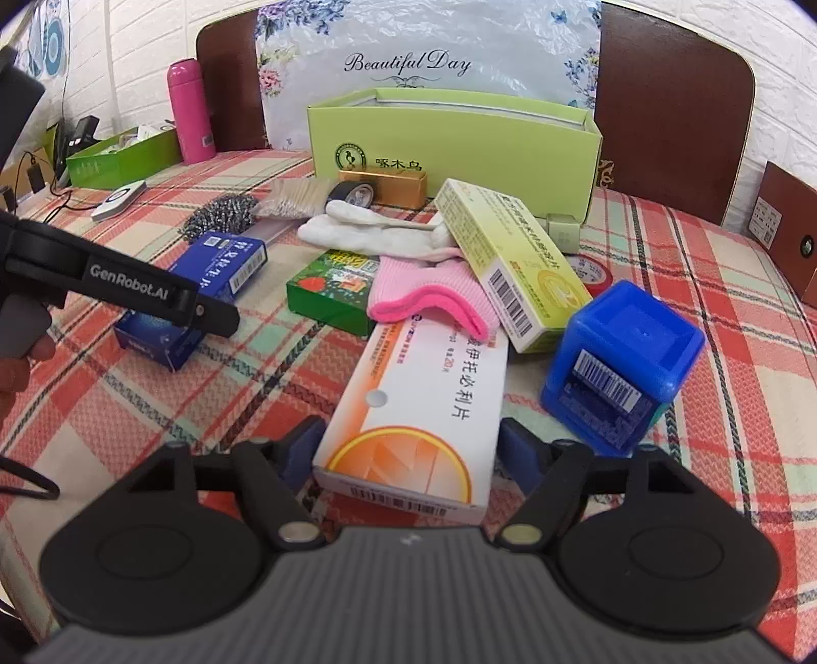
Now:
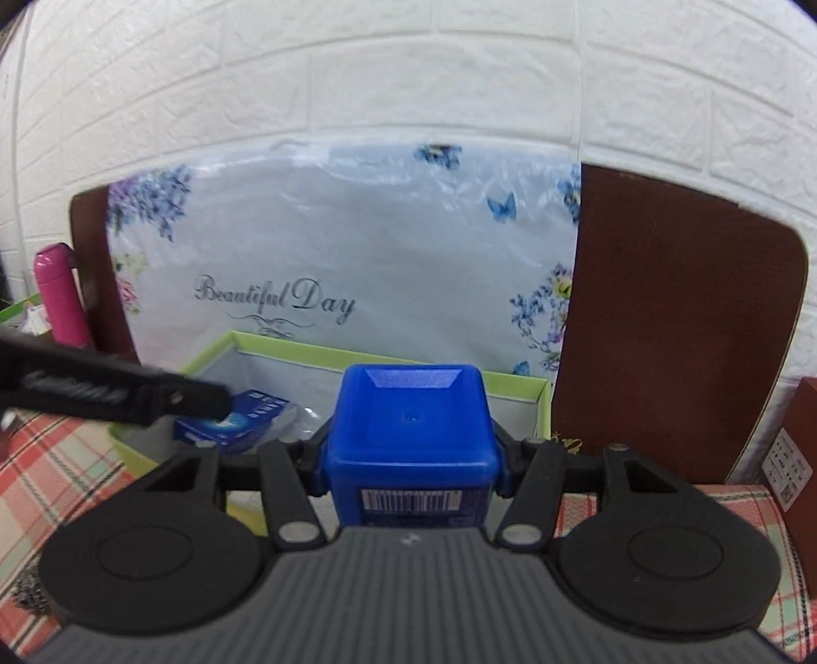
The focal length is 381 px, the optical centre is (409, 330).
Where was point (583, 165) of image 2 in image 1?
[602, 2]
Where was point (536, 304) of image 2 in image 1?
[579, 67]
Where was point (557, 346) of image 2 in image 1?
[593, 93]
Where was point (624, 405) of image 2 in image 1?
[638, 139]
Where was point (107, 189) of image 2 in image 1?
[257, 11]
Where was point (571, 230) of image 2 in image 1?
[597, 31]
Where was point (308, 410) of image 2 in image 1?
hidden
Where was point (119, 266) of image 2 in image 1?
[265, 61]
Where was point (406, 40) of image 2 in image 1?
out of view
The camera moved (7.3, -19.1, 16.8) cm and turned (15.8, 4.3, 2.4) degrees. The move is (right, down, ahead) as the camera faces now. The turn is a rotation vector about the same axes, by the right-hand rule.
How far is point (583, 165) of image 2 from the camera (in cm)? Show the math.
In image 1: (602, 2)
Lens distortion: too large to triangulate
Depth by eye ≈ 20.4 cm
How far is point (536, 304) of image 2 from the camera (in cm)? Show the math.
In image 1: (579, 67)
Lens distortion: too large to triangulate
Depth by eye ≈ 24.4 cm
